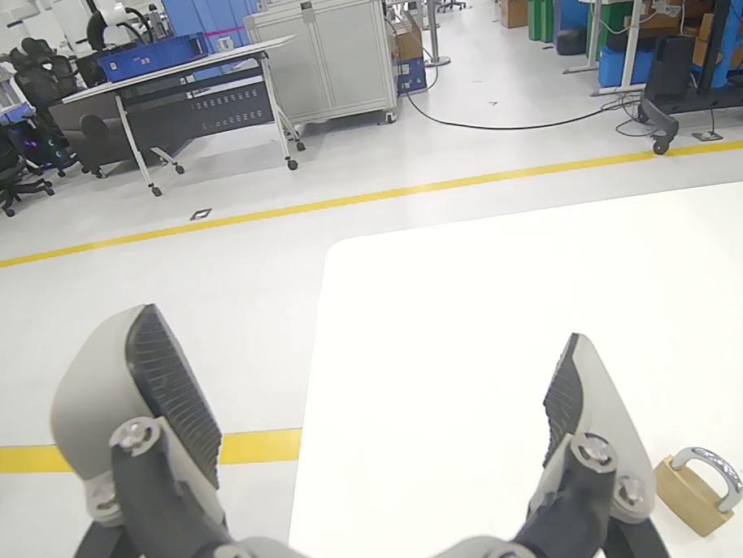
How much distance separates the camera from the padlock seen at (687, 494)? Answer: 227 millimetres
Looking at the picture, what's the actual width of the padlock seen at (687, 494)? Answer: 48 millimetres
